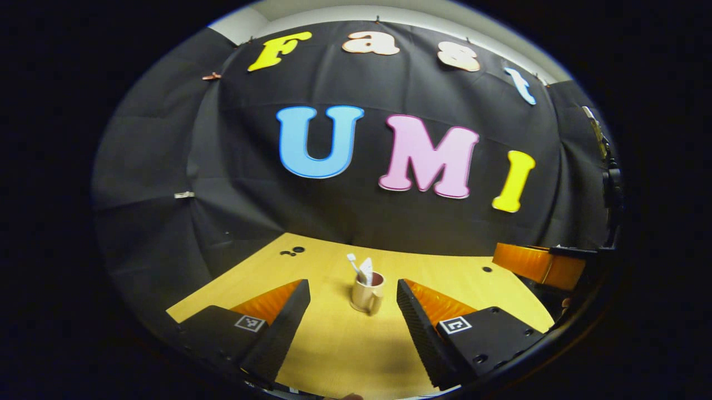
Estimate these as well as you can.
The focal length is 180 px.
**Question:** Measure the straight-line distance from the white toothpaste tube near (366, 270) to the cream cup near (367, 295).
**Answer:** 2.9 inches

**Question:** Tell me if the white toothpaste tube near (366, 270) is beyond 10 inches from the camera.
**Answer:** yep

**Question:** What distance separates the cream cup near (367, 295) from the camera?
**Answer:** 14.8 inches

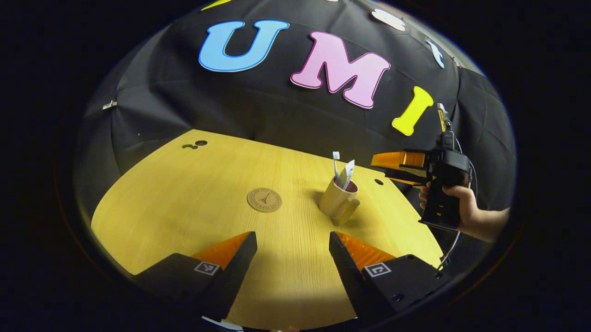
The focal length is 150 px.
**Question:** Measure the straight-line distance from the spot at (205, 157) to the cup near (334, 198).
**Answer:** 16.9 inches

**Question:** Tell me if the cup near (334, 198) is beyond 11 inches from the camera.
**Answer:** yep

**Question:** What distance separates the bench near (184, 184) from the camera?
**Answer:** 11.8 inches

